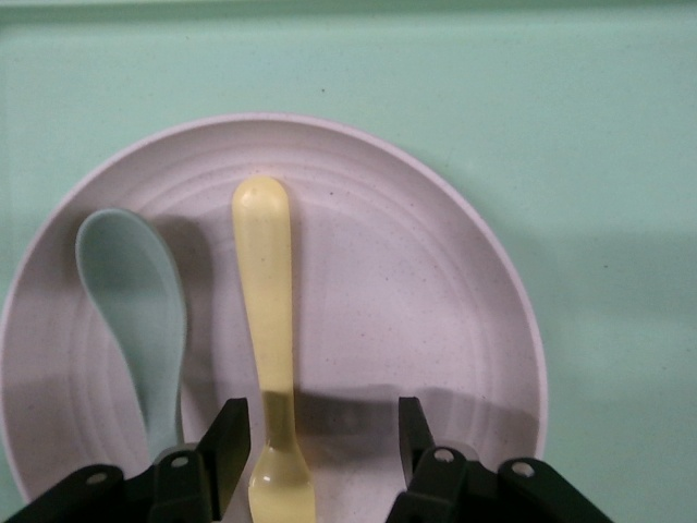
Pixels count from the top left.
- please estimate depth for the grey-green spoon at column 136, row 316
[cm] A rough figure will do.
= 16
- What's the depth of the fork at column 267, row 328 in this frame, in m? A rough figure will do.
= 0.15
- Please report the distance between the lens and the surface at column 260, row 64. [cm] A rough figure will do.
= 17
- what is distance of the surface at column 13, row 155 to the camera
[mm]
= 176
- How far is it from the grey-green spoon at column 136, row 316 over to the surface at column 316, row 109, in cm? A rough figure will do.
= 10
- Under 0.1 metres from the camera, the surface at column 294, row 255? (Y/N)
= N
